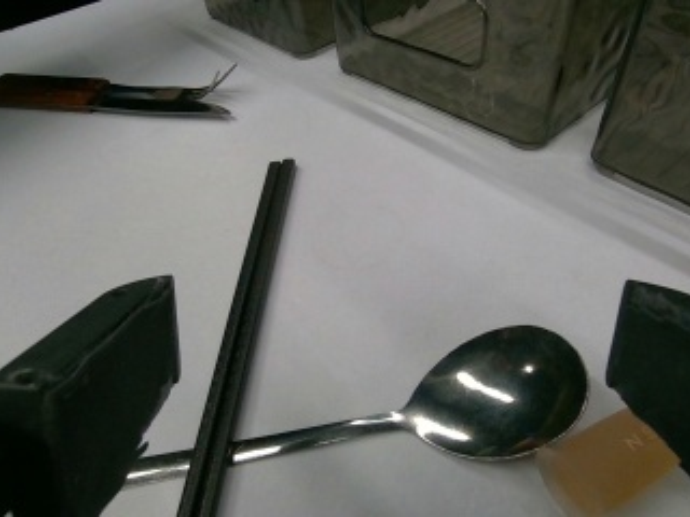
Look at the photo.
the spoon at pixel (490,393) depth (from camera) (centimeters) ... 12.8
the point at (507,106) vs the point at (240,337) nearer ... point at (240,337)
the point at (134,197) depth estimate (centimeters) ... 24.1
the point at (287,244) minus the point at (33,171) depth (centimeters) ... -7.0
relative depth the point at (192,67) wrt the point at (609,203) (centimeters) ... 14.8
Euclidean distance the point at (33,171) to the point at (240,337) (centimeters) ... 19.5
